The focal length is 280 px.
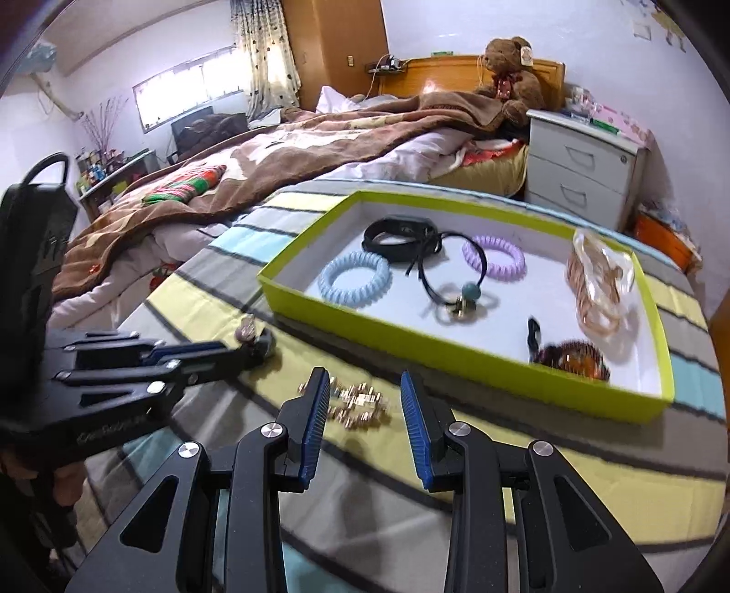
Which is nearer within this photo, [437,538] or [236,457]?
[236,457]

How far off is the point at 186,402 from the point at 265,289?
0.095 meters

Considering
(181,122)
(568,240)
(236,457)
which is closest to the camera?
(236,457)

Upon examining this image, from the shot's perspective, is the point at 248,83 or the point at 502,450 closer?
the point at 502,450

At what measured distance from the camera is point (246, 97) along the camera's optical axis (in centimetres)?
183.3

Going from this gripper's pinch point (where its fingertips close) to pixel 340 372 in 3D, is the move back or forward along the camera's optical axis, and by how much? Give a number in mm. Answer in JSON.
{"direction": "forward", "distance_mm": 30}

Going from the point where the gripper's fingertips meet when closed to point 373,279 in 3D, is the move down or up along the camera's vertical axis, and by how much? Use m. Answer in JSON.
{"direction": "up", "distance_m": 0.055}

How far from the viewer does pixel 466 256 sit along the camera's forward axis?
0.689 feet

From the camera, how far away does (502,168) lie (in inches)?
29.91

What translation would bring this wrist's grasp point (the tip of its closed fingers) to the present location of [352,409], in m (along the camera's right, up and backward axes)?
(-0.006, -0.017, -0.012)

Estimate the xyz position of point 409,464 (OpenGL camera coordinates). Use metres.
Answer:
(0.022, -0.074, -0.117)

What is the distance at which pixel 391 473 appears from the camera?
11.4 cm

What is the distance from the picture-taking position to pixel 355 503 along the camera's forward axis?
10.6 centimetres

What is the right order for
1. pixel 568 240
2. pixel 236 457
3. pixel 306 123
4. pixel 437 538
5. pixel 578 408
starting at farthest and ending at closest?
pixel 306 123 → pixel 568 240 → pixel 578 408 → pixel 437 538 → pixel 236 457

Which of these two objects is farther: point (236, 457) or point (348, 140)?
point (348, 140)

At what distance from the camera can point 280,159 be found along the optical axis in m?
0.658

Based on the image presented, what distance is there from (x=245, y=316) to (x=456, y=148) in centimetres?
82.1

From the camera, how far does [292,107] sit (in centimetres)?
203.5

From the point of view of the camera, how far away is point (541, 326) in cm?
15.6

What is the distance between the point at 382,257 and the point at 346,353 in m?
0.087

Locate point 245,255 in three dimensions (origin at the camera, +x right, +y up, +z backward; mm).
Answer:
(-119, 52, -266)

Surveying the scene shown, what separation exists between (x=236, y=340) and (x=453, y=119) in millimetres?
874

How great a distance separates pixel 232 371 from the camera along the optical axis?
0.151 meters

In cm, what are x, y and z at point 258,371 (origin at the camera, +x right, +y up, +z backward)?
(-6.6, -4.1, -16.5)

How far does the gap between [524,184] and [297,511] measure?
107.7cm

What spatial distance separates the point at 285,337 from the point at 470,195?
265mm

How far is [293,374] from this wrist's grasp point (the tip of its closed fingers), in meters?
0.053
